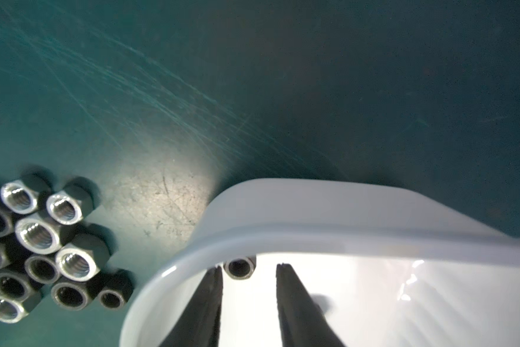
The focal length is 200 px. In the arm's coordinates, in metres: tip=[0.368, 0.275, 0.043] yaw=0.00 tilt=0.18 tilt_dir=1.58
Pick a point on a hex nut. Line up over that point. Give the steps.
Hex nut: at (69, 204)
Going straight down, the gripper lands at: (245, 258)
Offset right in the image: about -0.101 m
Offset up in the image: about 0.026 m
Image right, in the arm's axes = (cos(yaw), sin(yaw)) = (cos(0.00), sin(0.00)) = (1.000, 0.000)
Image up, in the arm's axes = (-sin(yaw), cos(yaw)) = (0.000, 1.000)
Move = offset right * image right + offset up * image up = -0.101 * (1.000, 0.000) + 0.026 * (0.000, 1.000) = (-0.101, 0.026) m
New position = tip + move = (0.368, 0.275) + (-0.101, 0.026) = (0.267, 0.301) m
Distance to move = sqrt((-0.101)^2 + 0.026^2) = 0.104 m
Lined up before moving (within 0.02 m)? 0.104 >= 0.02, so no
